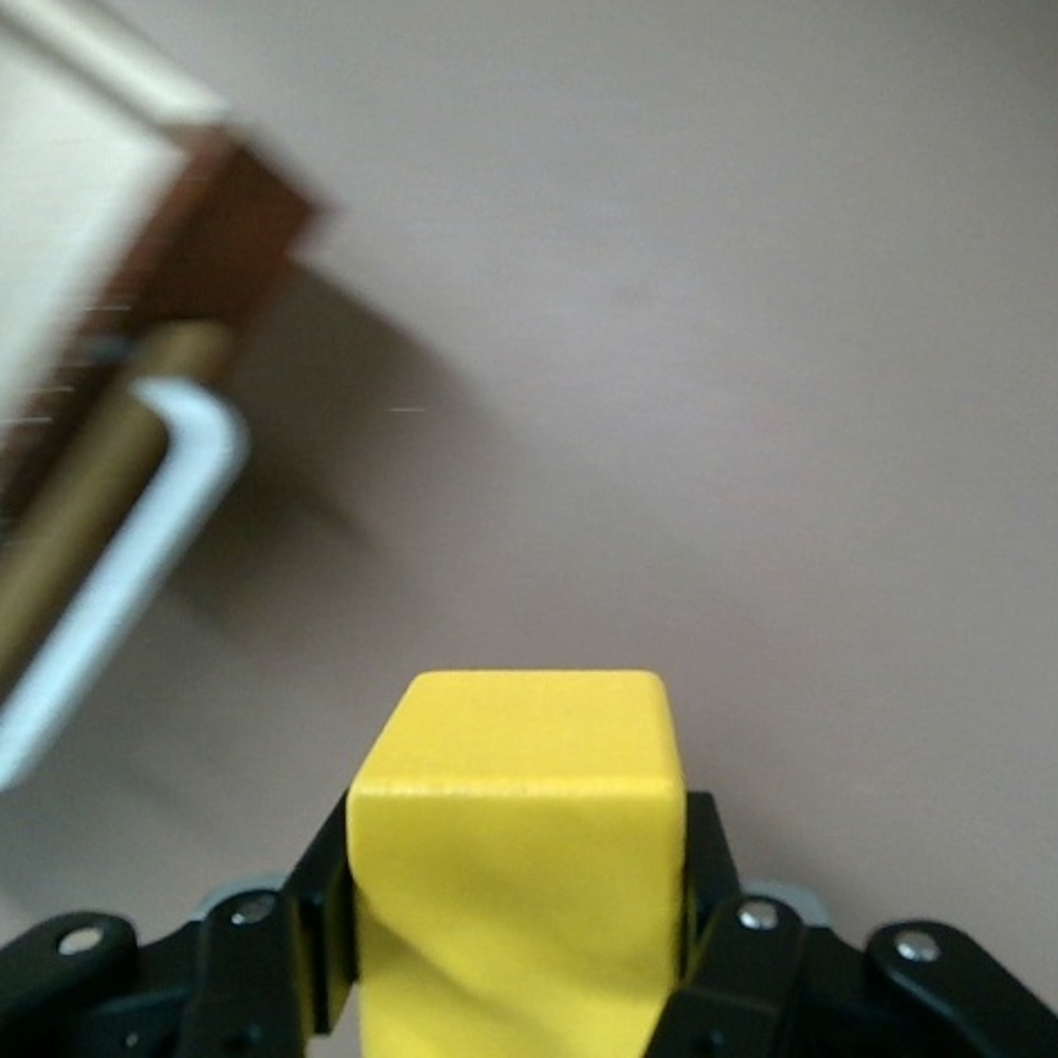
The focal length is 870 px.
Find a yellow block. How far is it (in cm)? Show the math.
Position in the image: (520, 798)
Opposite edges: (351, 864), (681, 864)
Apparent size = 681 - 351 = 330 px
True size: about 4.8 cm
Distance from the camera = focal length * true size / apparent size = 870 * 4.8 / 330 = 12.7 cm
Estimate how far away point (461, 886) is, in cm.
12.4
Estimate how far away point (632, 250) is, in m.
0.412
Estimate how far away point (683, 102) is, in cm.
41.1
